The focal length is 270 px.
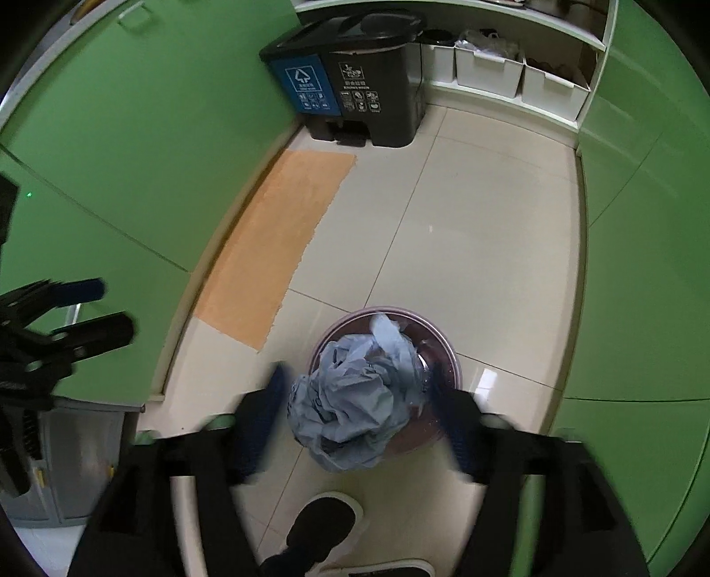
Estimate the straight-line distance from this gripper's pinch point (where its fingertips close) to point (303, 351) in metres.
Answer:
0.49

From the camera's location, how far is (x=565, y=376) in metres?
0.45

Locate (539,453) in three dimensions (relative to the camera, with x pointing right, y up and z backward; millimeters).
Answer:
(56, -47, -60)

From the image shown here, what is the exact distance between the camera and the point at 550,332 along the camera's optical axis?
19.04 inches

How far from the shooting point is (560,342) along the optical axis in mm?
472

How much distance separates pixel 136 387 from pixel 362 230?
75.3cm

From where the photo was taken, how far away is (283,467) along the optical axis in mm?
527

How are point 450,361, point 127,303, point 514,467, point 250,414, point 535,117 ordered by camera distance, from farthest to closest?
1. point 535,117
2. point 127,303
3. point 450,361
4. point 250,414
5. point 514,467

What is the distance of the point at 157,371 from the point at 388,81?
3.193ft

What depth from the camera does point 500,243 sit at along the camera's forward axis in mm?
561

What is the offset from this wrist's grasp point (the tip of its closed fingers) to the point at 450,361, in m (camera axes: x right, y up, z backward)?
(0.120, -0.043, -0.209)

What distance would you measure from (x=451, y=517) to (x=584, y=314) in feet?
1.66

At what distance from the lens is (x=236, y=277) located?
692mm

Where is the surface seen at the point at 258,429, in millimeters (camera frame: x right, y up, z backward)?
(-31, -40, -75)

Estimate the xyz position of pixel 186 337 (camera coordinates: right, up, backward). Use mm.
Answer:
(-501, -105, -681)

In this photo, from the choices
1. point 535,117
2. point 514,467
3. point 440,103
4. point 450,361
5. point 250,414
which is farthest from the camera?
point 440,103

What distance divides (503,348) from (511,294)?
118 mm

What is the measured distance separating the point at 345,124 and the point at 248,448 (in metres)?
0.85

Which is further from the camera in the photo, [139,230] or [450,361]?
[139,230]

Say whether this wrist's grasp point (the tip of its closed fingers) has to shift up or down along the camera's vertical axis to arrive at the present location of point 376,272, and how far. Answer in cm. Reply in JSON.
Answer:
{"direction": "up", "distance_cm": 10.1}

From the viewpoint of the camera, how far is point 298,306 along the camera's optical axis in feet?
2.06

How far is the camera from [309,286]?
25.00 inches

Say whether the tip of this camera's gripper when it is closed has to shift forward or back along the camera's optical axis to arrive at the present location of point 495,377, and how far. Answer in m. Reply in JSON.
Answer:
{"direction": "forward", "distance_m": 0.361}

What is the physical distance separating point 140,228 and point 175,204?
0.352ft

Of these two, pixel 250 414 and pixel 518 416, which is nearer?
pixel 250 414

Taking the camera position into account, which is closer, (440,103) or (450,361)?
(450,361)

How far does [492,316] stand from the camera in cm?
52.5
